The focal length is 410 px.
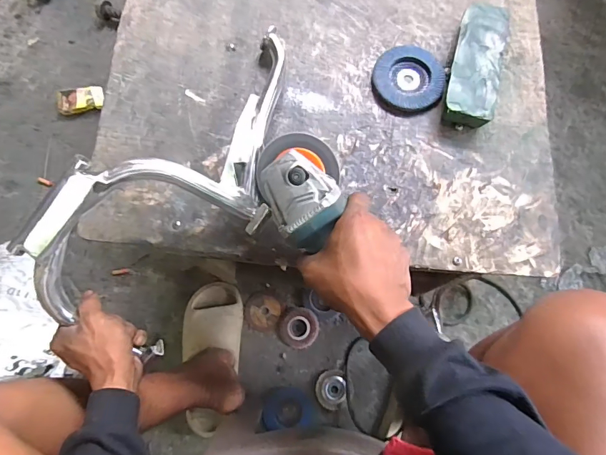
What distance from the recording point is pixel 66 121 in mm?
1061

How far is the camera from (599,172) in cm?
99.4

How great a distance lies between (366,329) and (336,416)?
0.587m

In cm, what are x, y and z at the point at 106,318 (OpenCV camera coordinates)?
(-22.0, 10.2, 46.8)

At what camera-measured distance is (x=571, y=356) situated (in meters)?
0.315

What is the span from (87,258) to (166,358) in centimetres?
30.3

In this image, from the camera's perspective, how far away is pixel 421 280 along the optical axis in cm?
64.3

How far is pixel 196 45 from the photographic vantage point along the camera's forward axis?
23.08 inches

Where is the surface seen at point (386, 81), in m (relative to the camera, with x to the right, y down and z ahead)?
(0.114, -0.198, 0.546)

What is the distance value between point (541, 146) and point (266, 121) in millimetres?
368

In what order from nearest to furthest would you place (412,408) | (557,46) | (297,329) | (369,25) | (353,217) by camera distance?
(412,408)
(353,217)
(369,25)
(297,329)
(557,46)

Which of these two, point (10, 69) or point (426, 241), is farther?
point (10, 69)

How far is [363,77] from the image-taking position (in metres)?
0.560

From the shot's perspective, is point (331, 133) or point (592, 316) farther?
point (331, 133)

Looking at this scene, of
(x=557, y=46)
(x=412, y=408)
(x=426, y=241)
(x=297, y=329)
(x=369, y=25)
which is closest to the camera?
(x=412, y=408)

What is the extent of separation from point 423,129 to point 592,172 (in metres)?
0.736

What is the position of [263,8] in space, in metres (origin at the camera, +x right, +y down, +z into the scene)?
(-0.057, -0.319, 0.598)

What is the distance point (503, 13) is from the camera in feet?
1.778

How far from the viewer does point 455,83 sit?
20.44 inches

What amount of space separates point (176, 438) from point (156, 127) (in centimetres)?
65.0

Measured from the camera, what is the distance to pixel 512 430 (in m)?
0.290

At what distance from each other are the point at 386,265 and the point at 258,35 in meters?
0.401

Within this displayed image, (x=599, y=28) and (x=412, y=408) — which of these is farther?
(x=599, y=28)
